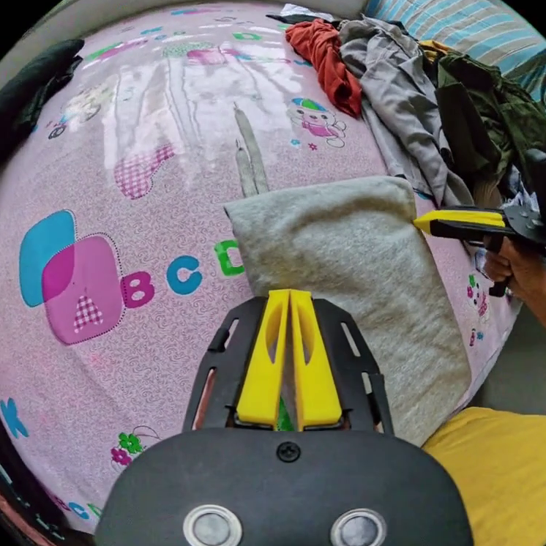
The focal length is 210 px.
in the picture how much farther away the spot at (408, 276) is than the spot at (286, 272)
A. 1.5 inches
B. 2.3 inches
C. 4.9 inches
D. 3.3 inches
B
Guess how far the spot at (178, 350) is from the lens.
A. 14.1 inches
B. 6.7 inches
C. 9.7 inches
C
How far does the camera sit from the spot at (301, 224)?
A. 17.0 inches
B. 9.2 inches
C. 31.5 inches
B
